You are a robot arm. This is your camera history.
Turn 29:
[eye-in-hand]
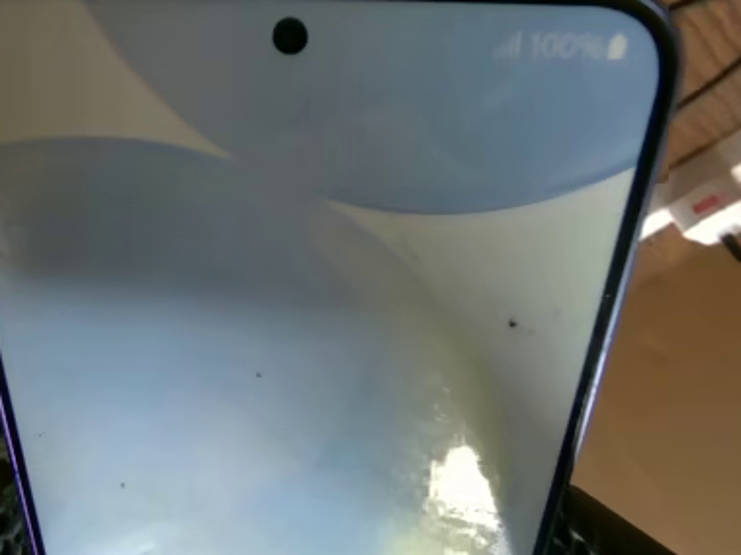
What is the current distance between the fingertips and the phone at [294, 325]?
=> 0.036 metres
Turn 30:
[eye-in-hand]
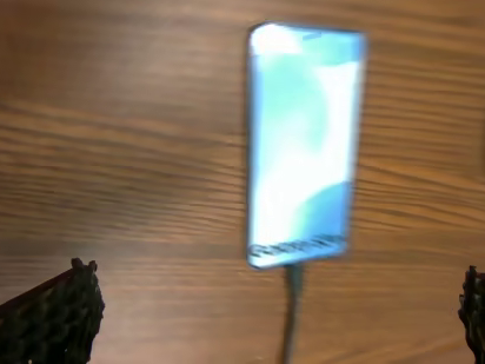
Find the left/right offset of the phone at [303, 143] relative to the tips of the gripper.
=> 0.012 metres to the right
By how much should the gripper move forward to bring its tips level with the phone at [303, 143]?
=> 0.156 metres
